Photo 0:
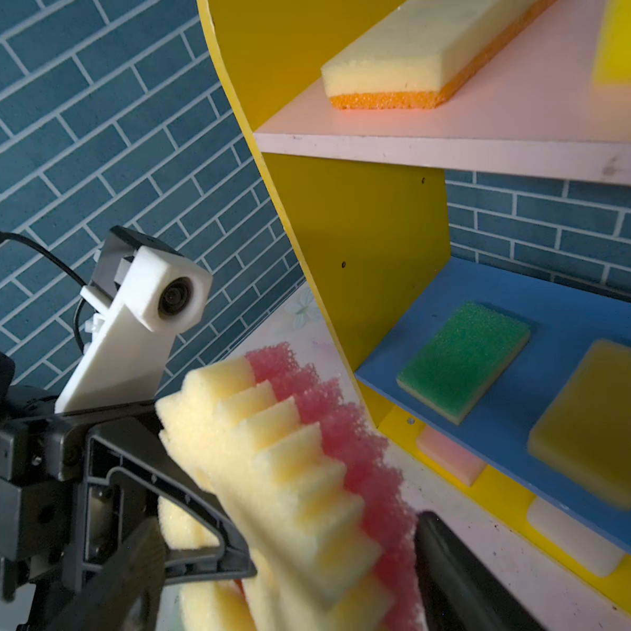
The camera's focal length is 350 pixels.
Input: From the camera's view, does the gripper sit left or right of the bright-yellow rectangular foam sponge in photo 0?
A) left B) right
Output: A)
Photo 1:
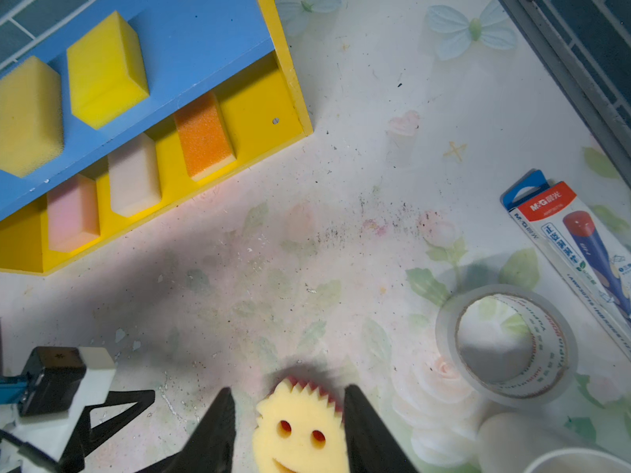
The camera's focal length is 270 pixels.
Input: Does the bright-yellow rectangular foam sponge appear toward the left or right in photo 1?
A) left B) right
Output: A)
